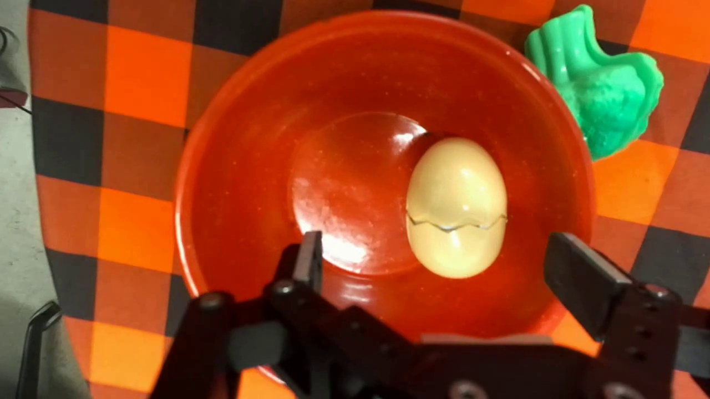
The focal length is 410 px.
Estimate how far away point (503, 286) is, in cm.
19.4
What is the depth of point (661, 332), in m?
0.092
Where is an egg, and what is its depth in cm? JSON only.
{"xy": [456, 189], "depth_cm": 17.0}
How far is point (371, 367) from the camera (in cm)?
8.1
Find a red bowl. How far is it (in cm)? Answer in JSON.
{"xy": [249, 166], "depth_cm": 18.3}
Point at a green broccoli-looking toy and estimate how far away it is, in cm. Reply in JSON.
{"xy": [602, 105], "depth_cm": 15.0}
